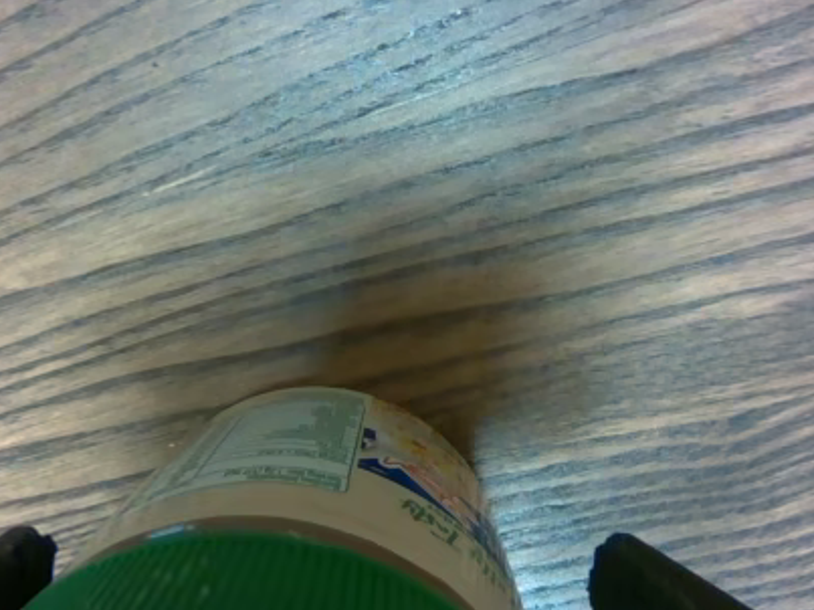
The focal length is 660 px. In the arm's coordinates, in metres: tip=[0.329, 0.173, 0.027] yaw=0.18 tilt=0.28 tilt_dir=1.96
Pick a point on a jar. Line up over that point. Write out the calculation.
Jar: at (285, 459)
Where the gripper would land: (350, 473)
Error right in the picture ≈ -0.007 m
Error up in the picture ≈ 0.018 m
Picture right, in the arm's axes = (cos(yaw), sin(yaw)) = (cos(0.18), sin(0.18)) = (0.984, 0.179)
Picture up, in the arm's axes = (-sin(yaw), cos(yaw)) = (-0.179, 0.984)
Move = error right × picture right + error up × picture up = -0.007 × (0.984, 0.179) + 0.018 × (-0.179, 0.984) = (-0.010, 0.016) m
Goal = tip + move = (0.329, 0.173) + (-0.010, 0.016) = (0.319, 0.189) m
Length of the move = √((-0.010)² + 0.016²) = 0.019 m
Lined up before the move (within 0.02 m)? 0.019 < 0.02, so yes
